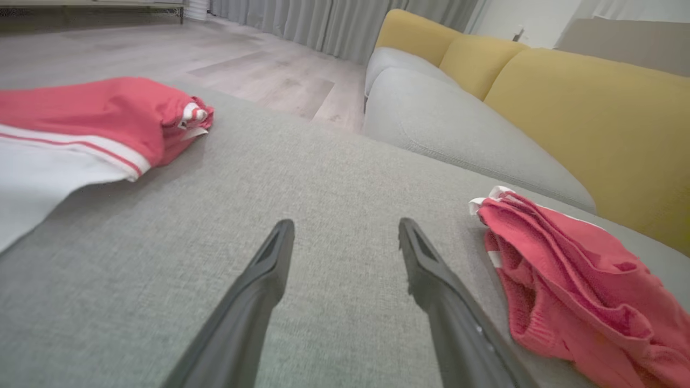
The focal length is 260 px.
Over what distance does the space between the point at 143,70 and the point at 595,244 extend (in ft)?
5.65

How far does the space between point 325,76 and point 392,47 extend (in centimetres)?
73.0

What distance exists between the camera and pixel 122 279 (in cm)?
13.1

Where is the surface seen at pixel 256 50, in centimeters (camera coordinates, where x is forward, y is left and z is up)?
(223.2, 76.1, 133.9)

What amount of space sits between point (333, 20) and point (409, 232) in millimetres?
3683

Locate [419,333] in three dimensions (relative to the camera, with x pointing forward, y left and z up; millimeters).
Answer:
(152, -43, -74)

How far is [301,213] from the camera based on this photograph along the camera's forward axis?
7.90 inches

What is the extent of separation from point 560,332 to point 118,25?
264.6 centimetres

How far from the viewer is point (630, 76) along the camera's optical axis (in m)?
0.72

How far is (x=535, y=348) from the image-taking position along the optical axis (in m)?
0.15

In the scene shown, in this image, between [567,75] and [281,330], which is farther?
[567,75]

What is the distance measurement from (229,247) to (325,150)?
16.9 cm

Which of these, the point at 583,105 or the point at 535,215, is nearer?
the point at 535,215

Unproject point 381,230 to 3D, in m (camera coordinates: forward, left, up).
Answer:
(0.210, -0.029, -0.020)

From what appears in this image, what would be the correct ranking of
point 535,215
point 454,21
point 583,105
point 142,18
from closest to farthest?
point 535,215 → point 583,105 → point 142,18 → point 454,21

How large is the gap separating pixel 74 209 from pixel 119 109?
0.245 ft

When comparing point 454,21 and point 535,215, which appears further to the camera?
point 454,21

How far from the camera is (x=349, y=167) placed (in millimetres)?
279

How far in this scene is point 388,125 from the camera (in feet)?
2.36

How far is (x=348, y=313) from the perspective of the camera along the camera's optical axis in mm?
150

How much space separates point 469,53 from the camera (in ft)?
6.02

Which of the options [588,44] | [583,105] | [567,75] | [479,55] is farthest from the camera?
[479,55]

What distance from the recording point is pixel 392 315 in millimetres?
157
